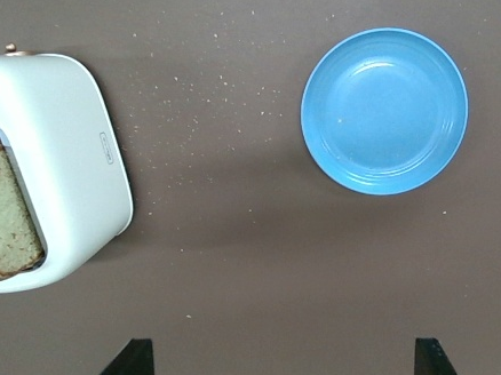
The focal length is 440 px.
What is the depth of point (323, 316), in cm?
62.3
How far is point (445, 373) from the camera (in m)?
0.123
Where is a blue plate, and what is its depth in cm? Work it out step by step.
Pixel: (384, 98)
Endpoints: (301, 111), (467, 111)
Size in the image = 467 − 301 = 166 px
True size ≈ 19.7 cm
Distance = focal length × true size / size in the image = 440 × 19.7 / 166 = 52.2 cm
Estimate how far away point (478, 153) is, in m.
0.564
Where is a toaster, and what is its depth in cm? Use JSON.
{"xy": [33, 102], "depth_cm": 39.6}
